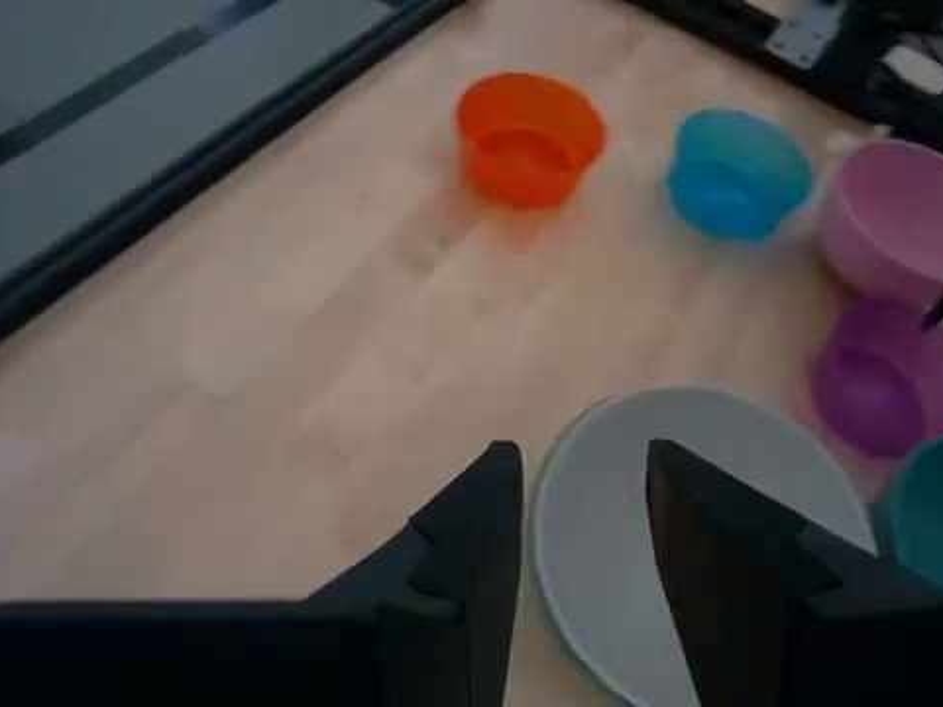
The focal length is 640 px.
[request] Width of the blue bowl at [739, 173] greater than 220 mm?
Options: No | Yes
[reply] No
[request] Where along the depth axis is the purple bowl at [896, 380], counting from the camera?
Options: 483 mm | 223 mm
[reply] 483 mm
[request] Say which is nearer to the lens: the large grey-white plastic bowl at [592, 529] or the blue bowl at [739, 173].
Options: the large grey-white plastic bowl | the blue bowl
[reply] the large grey-white plastic bowl
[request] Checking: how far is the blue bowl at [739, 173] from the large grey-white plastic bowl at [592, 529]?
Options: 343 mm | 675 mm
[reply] 343 mm
